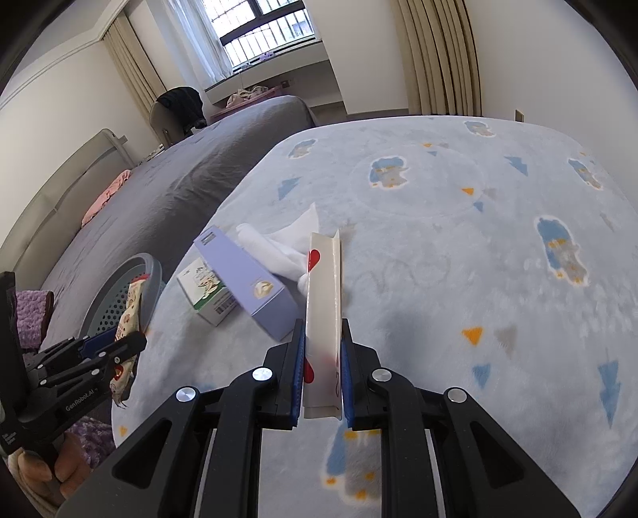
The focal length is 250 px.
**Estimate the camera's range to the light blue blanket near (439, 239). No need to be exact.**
About 0.20 m

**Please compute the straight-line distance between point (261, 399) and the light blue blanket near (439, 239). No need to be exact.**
About 0.20 m

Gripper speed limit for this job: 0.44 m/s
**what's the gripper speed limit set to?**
The gripper speed limit is 0.44 m/s.

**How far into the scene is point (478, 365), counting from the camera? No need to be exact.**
About 0.13 m

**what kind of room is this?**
It looks like a bedroom, with a grey bed and a window with curtains.

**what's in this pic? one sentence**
A black gripper holds a narrow white box with red hearts over a pale blue patterned cover, with a purple box, a small white and green box and a crumpled white item nearby.

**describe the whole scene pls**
A wrist-view shot of a bedroom shows a black gripper closed on a slim white box with red hearts, above a light blue cover with cartoon prints and triangles. A purple box, a small white and green box and a white crumpled item lie on the cover. On the left, a second gripper holds a packet next to a grey basket, with a grey bed and a window behind.

